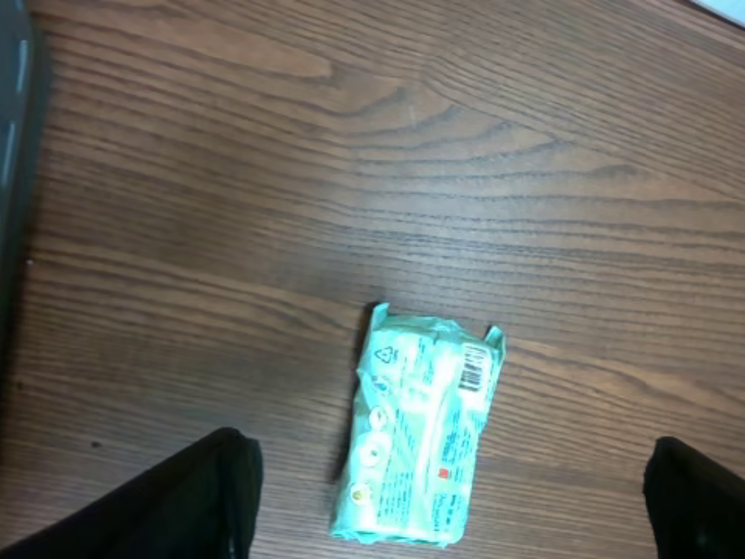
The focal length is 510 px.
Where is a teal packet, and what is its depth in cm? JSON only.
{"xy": [427, 370], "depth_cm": 26.7}
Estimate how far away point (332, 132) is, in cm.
26.8
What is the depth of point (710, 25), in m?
0.312
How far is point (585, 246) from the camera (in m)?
0.306
